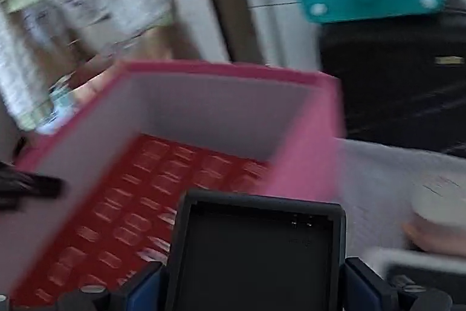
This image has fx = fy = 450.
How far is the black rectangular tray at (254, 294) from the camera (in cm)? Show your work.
Physical size: about 4.7 cm
Opposite edges: (165, 290), (337, 306)
Size in pixels = sqrt((337 - 165)^2 + (306 - 290)^2) = 173 px
Distance = focal length * physical size / size in pixels = 450 * 4.7 / 173 = 12.2 cm
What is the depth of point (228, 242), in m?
0.13
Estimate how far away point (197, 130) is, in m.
0.41
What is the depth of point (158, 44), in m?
1.29
